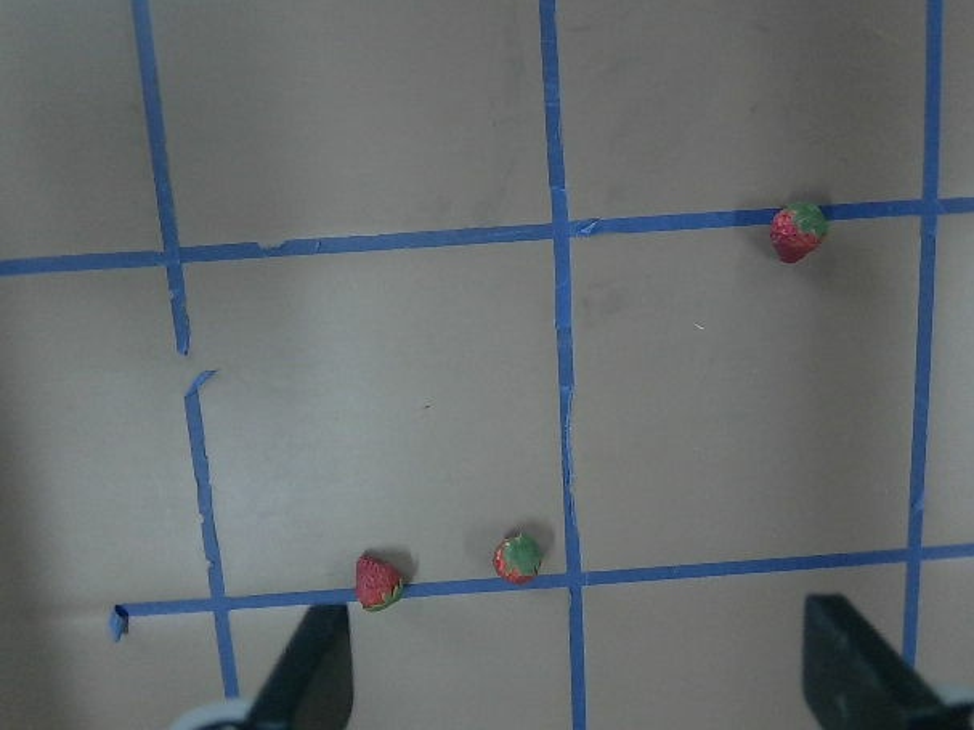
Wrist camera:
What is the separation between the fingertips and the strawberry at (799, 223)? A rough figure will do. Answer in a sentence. The strawberry at (799, 223) sits 35cm from the gripper's fingertips.
